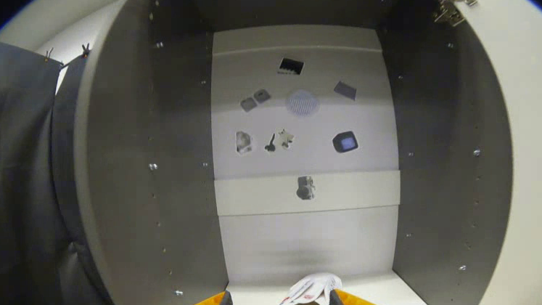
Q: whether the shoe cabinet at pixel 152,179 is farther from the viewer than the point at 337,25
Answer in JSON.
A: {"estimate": false}
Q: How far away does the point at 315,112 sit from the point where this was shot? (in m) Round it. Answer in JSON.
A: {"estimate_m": 0.43}
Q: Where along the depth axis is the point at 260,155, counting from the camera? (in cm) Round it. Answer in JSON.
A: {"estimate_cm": 43}
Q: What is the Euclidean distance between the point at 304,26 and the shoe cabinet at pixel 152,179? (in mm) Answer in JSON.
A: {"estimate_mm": 463}
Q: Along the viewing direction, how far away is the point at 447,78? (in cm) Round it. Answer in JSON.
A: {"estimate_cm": 23}
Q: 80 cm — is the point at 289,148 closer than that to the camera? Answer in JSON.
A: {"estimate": true}
